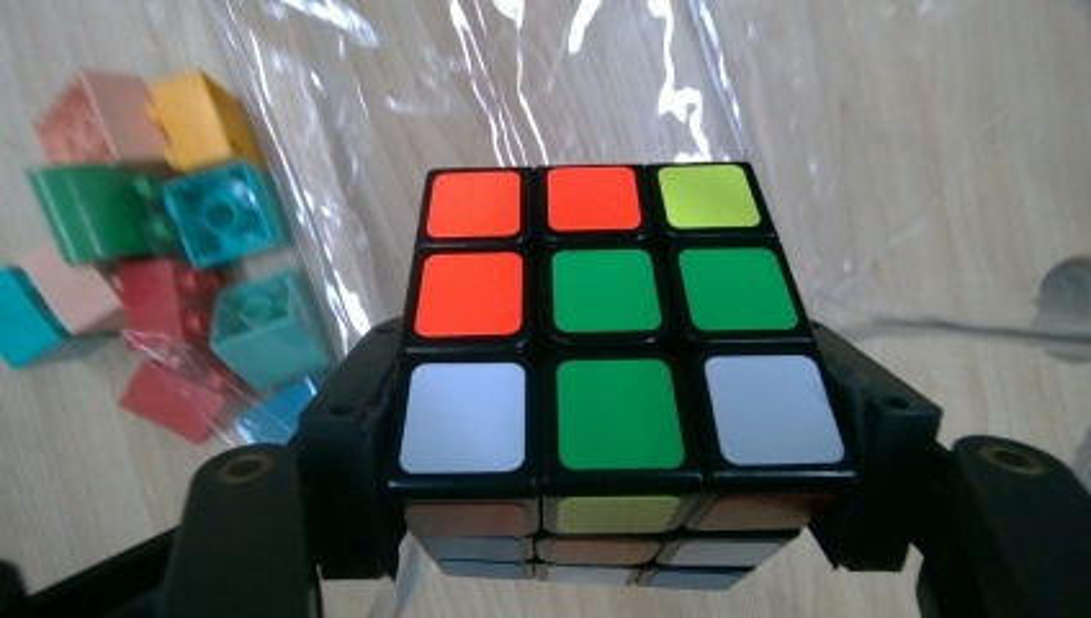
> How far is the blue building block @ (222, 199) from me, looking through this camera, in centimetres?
Depth: 20.7 centimetres.
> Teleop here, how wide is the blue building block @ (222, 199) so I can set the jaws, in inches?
Looks like 1.4 inches.
